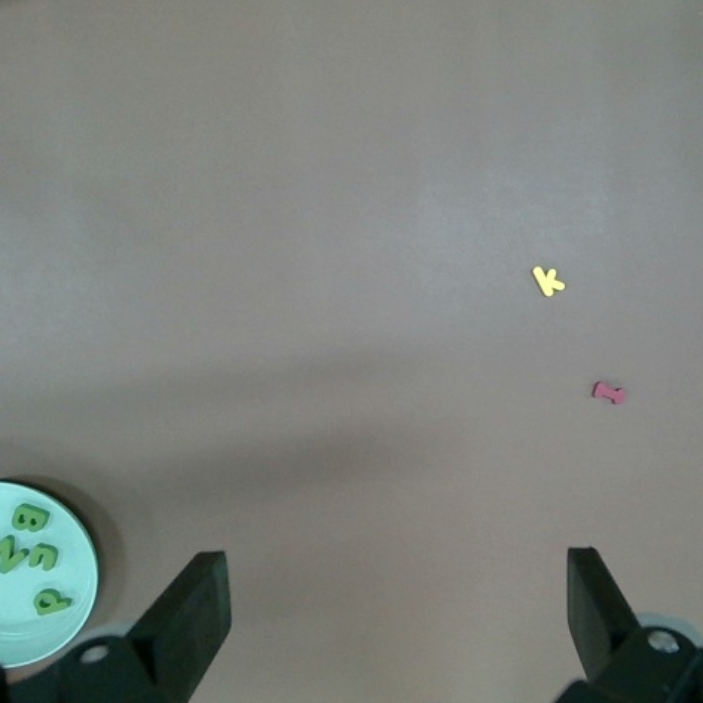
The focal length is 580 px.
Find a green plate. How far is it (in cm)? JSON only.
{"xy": [26, 550], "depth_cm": 60.4}
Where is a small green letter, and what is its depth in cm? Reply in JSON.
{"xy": [28, 517], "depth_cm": 59.5}
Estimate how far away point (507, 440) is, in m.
0.62
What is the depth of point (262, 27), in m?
0.57
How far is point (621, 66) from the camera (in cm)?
58.9
